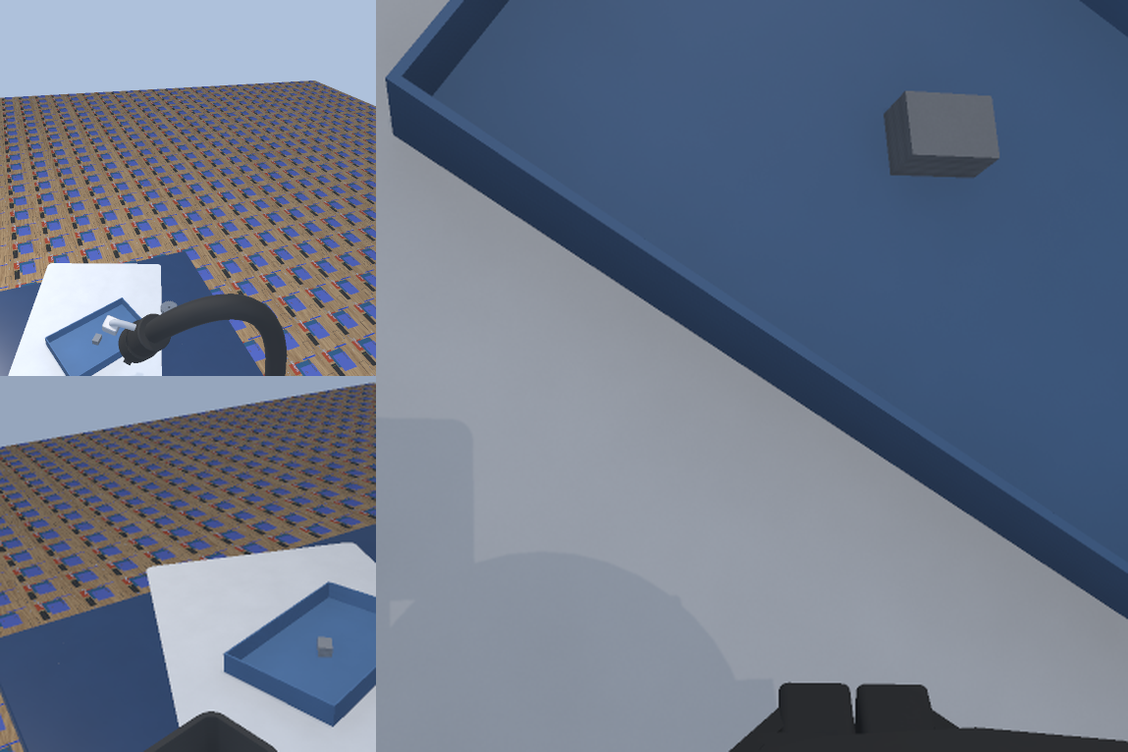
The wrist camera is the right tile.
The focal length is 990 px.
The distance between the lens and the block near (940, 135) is 256 millimeters.
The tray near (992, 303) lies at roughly 267 millimeters from the camera.
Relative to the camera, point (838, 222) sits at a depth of 259 millimeters.
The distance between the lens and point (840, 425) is 248 millimeters.
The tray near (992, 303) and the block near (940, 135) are 47 millimeters apart.
